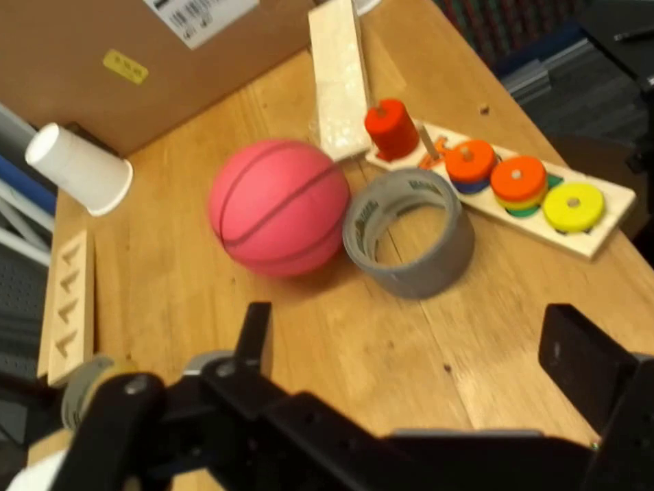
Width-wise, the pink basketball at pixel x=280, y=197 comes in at 104 mm.
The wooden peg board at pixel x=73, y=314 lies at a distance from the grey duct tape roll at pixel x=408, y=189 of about 420 mm.
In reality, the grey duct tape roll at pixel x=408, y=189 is 99 mm wide.
